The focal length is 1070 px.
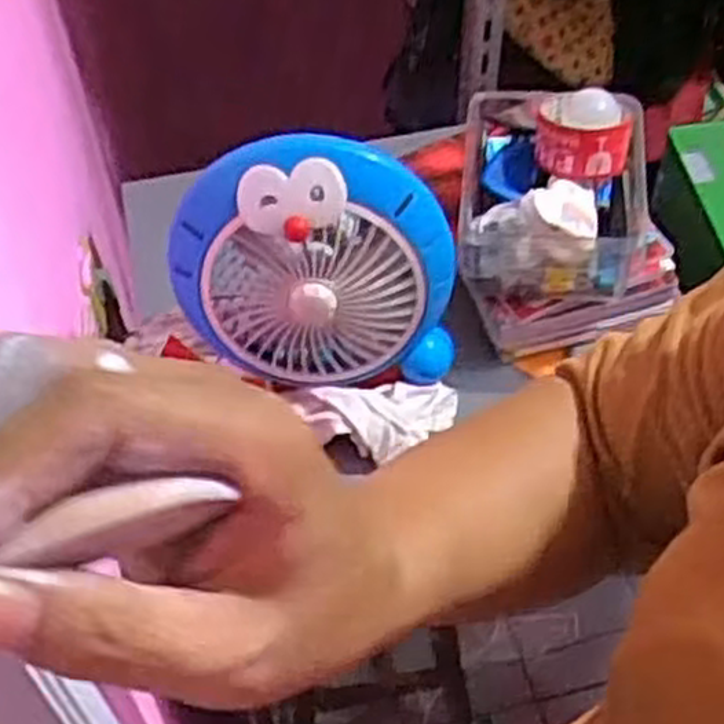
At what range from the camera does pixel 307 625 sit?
0.25 meters

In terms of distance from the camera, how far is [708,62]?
1605 millimetres

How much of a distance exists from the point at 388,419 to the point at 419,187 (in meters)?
0.21

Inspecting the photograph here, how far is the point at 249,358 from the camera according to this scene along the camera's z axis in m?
0.98

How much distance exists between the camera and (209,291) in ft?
3.03

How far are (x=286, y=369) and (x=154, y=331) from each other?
15.8 cm

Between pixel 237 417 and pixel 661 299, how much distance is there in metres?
0.89

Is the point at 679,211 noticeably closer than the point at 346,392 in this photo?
No

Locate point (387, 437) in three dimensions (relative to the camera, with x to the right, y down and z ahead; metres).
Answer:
(0.023, 0.068, 0.958)

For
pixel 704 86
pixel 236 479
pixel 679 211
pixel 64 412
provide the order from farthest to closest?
1. pixel 704 86
2. pixel 679 211
3. pixel 236 479
4. pixel 64 412

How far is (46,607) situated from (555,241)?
0.78 m

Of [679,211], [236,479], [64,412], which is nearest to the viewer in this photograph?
[64,412]

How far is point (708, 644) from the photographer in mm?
295

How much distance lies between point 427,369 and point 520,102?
28.7 cm

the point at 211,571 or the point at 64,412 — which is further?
the point at 211,571

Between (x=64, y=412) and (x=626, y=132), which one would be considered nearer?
(x=64, y=412)

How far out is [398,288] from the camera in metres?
0.91

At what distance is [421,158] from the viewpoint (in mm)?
1131

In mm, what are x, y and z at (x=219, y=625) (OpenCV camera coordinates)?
(-32, 58, 235)

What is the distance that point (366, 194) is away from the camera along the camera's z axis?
868mm

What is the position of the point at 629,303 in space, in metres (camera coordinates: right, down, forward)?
(0.262, -0.057, 1.041)

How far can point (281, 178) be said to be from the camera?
84.3 cm
